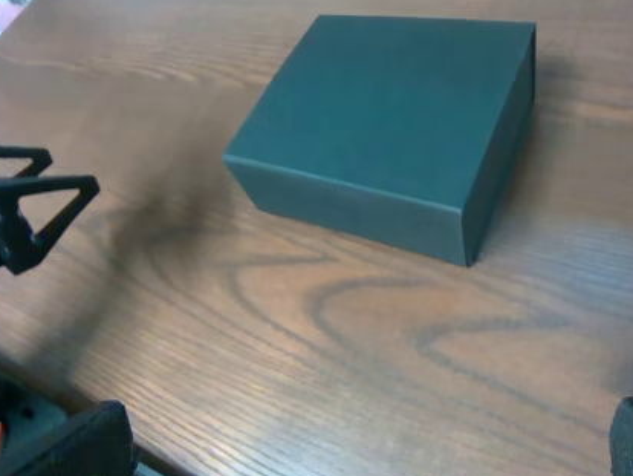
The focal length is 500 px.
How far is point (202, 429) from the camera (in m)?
0.390
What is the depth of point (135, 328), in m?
0.457
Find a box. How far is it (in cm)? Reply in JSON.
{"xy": [373, 149], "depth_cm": 35.7}
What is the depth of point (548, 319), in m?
0.353
